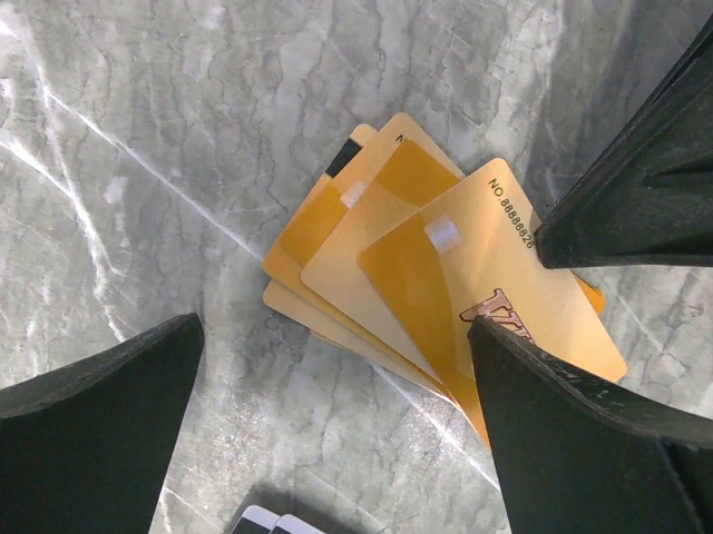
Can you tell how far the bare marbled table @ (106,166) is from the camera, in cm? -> 14.3 centimeters.
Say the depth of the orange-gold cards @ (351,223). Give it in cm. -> 14.6 centimeters.
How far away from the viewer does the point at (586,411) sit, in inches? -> 3.1 inches.
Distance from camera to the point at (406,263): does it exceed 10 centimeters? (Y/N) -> Y.
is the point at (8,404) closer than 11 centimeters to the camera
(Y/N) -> Y.
